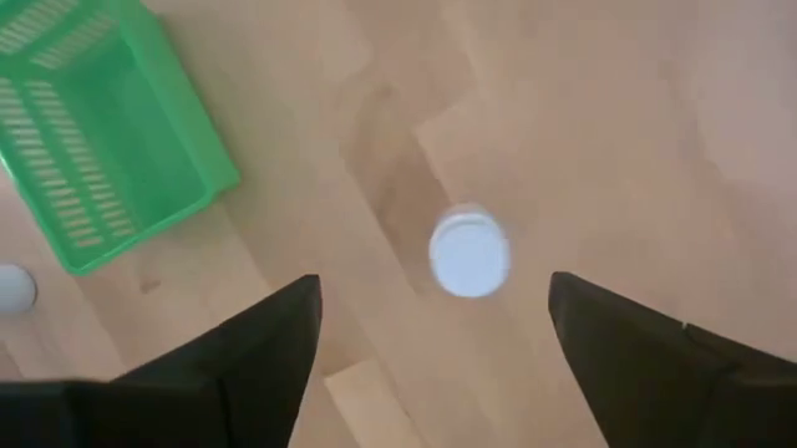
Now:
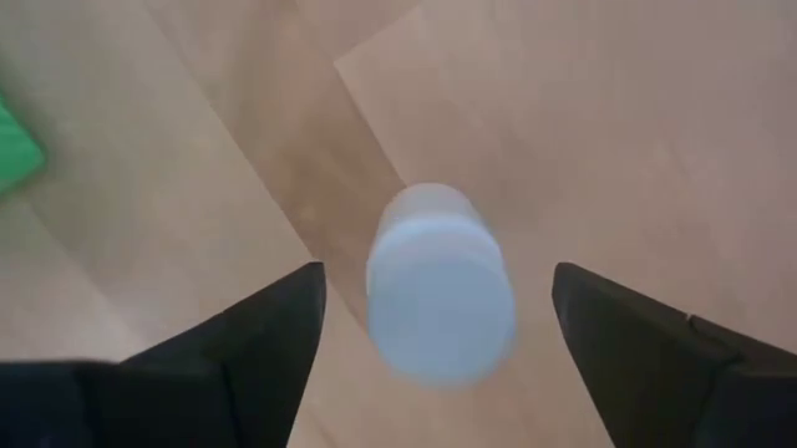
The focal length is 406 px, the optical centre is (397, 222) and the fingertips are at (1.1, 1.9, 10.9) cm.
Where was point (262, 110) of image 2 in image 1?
[368, 156]
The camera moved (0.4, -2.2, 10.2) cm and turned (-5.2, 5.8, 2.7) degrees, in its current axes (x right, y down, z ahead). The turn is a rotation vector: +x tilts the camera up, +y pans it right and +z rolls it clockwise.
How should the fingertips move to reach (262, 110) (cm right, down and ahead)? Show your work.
Match in image 1: (368, 156)
Lens distortion: small
With the camera's turn undone = (368, 156) rotated by (5.2, -5.8, -2.7) degrees = (321, 119)
Disparity in x = 321 - 262 = 59 px
Pixels from centre = 321 - 397 = -76 px
Depth = (focal length * move right - pixels from centre * move ahead) / disparity = (406 * 0.4 - (-76) * 10.2) / 59 = (162.4 - (-775.2)) / 59 = 937.6 / 59 = 15.9 cm
Right of the camera = (x - centre x) * depth / focal length = (262 - 397) * 15.9 / 406 = -5.3 cm
Down from the camera = (y - centre y) * depth / focal length = (110 - 222) * 15.9 / 406 = -4.4 cm
From the fingertips = (right, down, depth) - fingertips = (-5.3, -4.4, 15.9) - (1.1, 1.9, 10.9) = (-6.4, -6.3, 5.0) cm
Between the fingers? no
